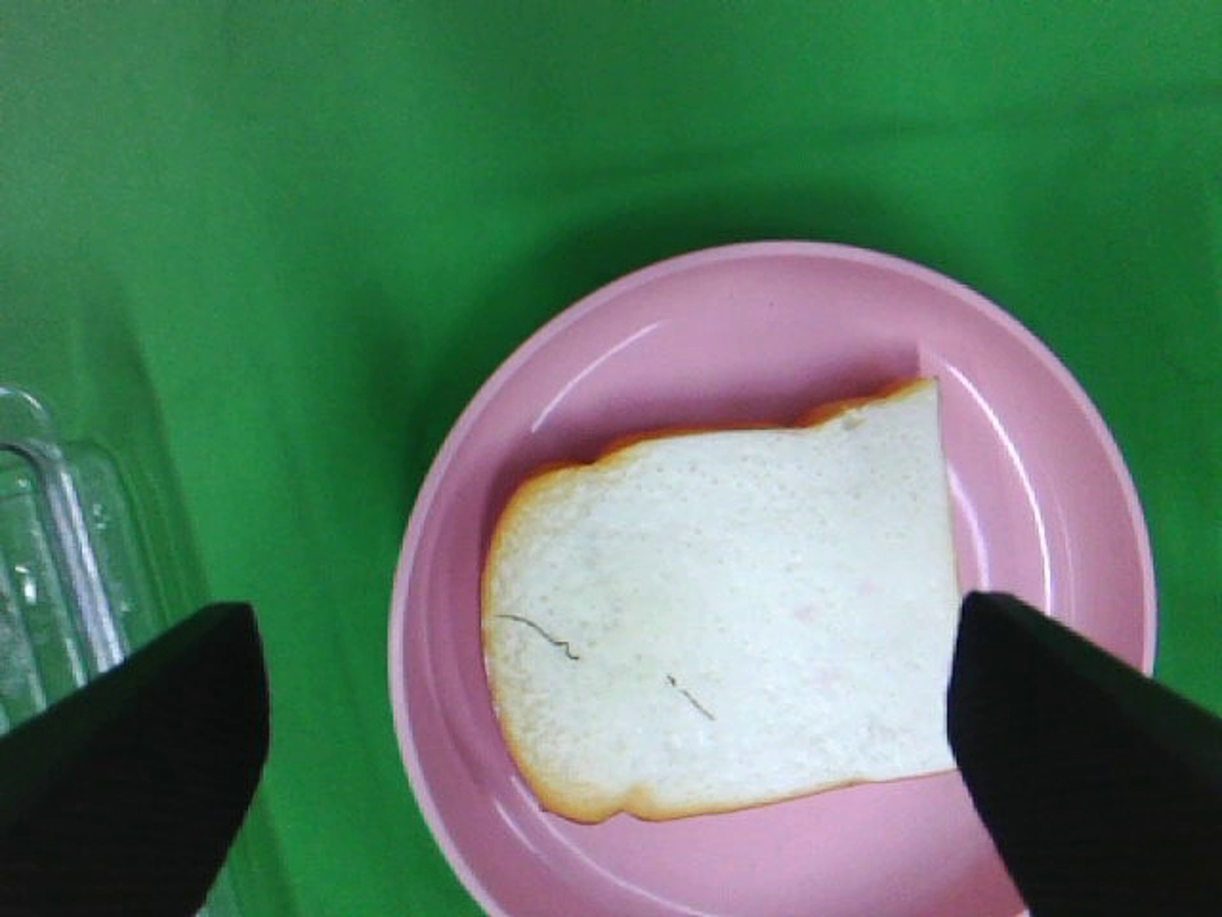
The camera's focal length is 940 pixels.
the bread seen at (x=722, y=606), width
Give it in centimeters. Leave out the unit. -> 12.9
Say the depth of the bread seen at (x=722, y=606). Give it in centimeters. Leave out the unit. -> 25.1
